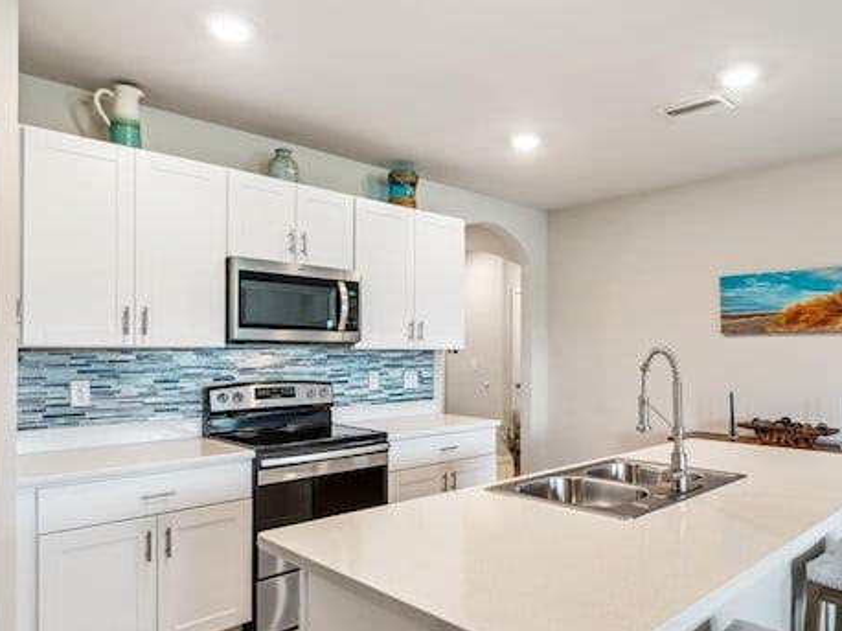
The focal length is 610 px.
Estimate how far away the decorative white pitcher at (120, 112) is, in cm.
266.0
